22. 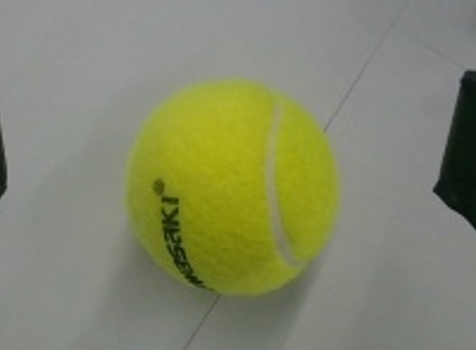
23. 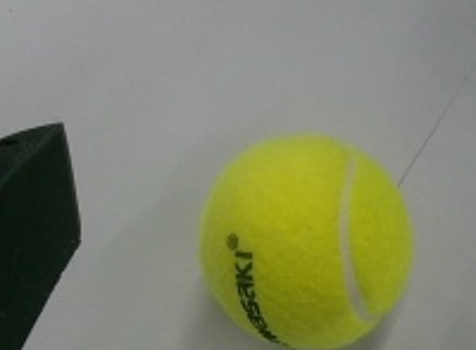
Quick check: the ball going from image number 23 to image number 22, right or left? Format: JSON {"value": "left"}
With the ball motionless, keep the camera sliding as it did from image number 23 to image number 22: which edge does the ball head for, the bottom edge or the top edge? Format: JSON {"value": "the top edge"}
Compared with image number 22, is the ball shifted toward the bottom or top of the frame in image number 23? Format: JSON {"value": "bottom"}
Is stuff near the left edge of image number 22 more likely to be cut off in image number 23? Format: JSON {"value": "no"}
